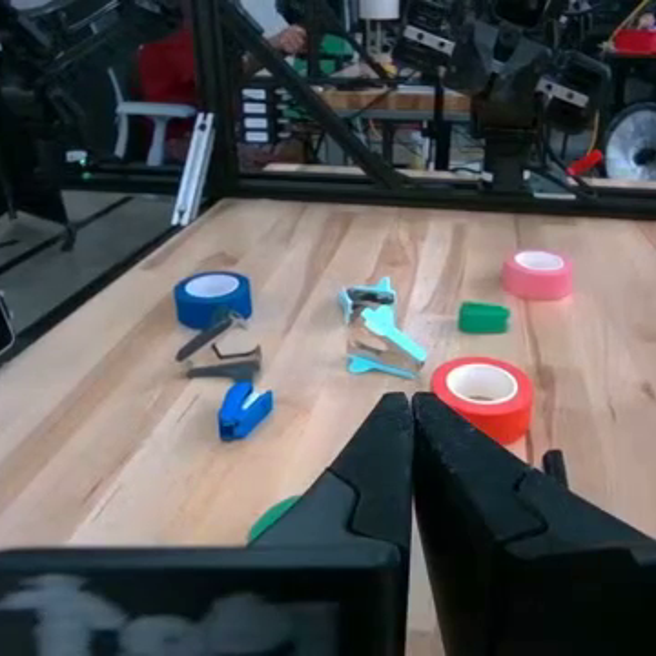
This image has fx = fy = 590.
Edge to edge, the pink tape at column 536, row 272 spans six centimetres.
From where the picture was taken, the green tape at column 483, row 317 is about forty-six centimetres away.
